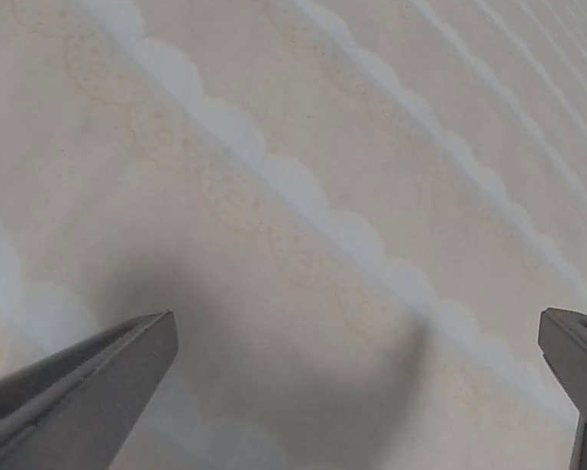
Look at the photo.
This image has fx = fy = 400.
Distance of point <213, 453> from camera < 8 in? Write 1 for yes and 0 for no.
1
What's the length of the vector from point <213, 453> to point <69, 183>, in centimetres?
8.0 cm
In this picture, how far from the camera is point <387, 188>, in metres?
0.153 m
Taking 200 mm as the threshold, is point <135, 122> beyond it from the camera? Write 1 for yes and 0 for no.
0
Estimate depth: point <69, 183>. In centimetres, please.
10.1 cm
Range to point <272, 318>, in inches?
4.8 in
